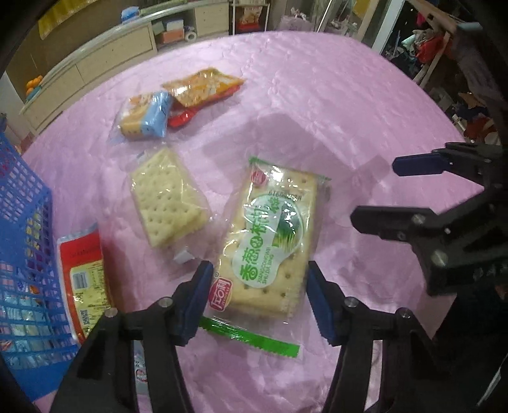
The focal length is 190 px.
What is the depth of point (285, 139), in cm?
16.3
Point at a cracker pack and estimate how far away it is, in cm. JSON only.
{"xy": [258, 287], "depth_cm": 9.9}
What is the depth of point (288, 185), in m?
0.12
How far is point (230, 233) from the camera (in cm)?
11.2
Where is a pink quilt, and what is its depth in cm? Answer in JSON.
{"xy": [320, 104], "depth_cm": 18.9}
